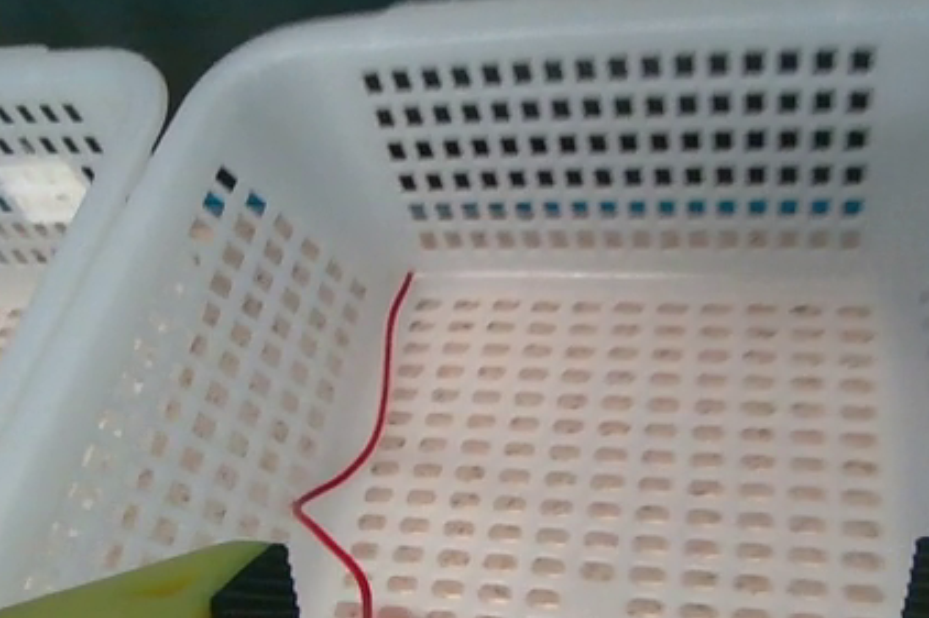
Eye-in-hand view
> I need the distance from the fingertips to the basket seen at (787, 293). Round it.
It measures 9 inches.
